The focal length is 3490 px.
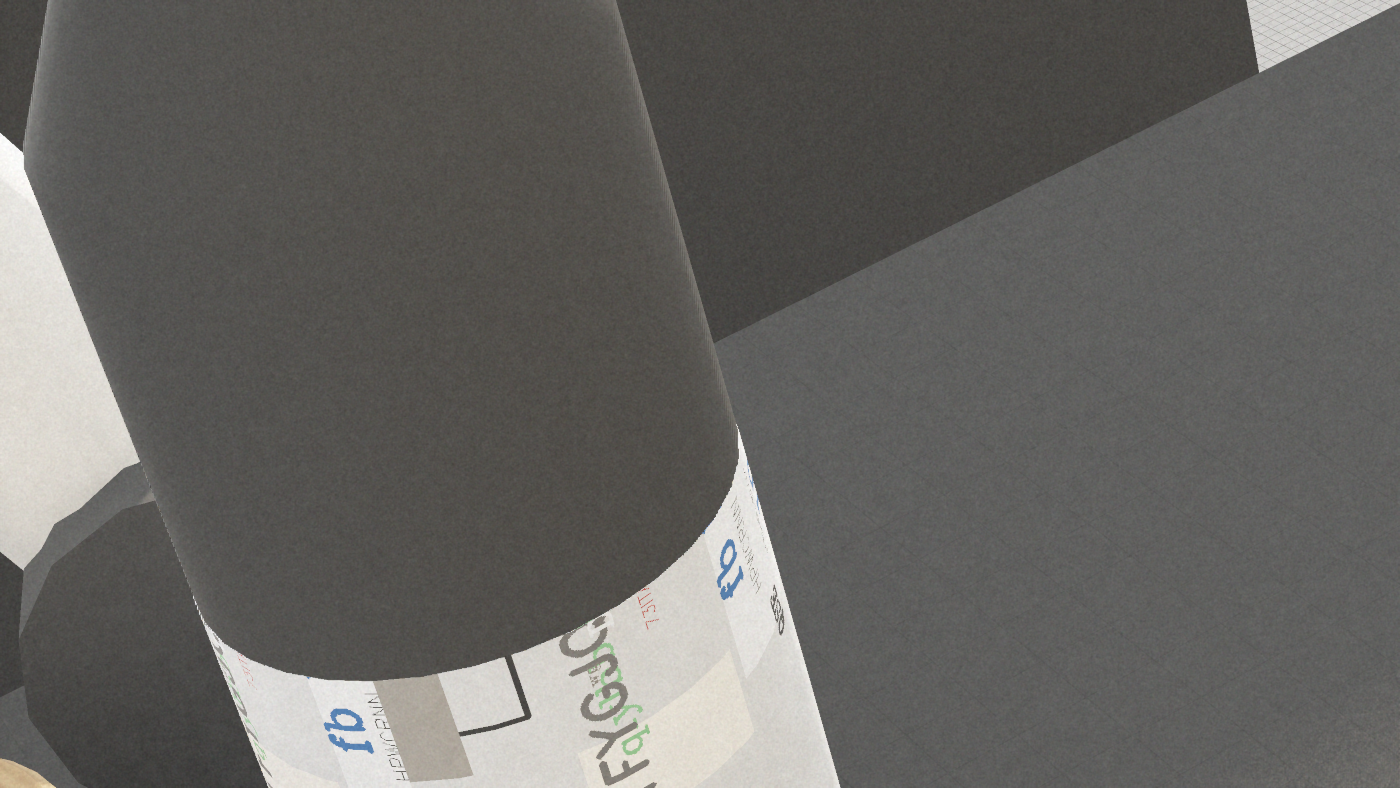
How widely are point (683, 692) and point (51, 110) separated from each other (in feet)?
0.42

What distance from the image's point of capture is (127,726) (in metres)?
0.61

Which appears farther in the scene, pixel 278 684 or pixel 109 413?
pixel 109 413

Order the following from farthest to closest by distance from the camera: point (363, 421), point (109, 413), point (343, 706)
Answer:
point (109, 413), point (343, 706), point (363, 421)

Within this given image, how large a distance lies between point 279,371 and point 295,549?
0.03m

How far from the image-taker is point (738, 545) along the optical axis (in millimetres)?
529

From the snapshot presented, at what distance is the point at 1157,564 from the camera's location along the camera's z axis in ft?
2.45

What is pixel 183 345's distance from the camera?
48.1cm

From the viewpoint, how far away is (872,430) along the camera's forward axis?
0.82 meters

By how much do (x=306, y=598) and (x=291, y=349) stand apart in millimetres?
44

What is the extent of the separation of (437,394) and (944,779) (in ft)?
0.82

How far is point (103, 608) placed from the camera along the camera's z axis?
1.948ft

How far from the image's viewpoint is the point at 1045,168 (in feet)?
4.37

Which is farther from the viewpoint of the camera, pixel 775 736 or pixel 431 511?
pixel 775 736

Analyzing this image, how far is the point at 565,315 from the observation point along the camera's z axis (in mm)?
486

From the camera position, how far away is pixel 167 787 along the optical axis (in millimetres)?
614

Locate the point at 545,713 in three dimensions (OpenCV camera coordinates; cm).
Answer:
(-2.3, 4.7, 51.0)

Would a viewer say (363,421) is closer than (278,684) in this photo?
Yes

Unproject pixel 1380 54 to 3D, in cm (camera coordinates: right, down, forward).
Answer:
(17.7, -8.8, 90.6)

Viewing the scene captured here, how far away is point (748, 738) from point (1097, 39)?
0.82 meters

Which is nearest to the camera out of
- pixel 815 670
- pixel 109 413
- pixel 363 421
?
pixel 363 421

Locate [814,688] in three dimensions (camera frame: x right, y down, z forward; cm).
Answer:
(2.4, 6.2, 73.9)

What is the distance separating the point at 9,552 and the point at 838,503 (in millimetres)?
239
